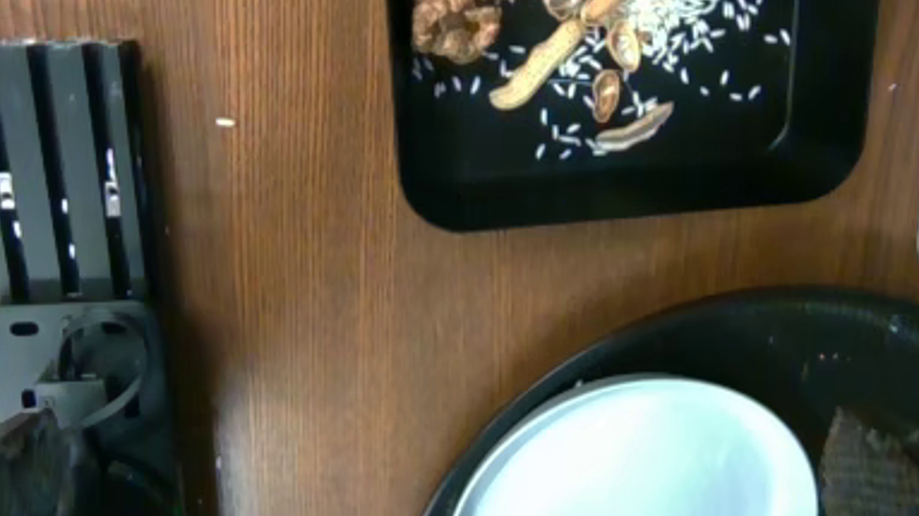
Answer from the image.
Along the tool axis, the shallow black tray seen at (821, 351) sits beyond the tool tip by 23.1 centimetres.
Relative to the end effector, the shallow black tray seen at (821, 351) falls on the right.
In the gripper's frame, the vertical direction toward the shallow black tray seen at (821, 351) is down.
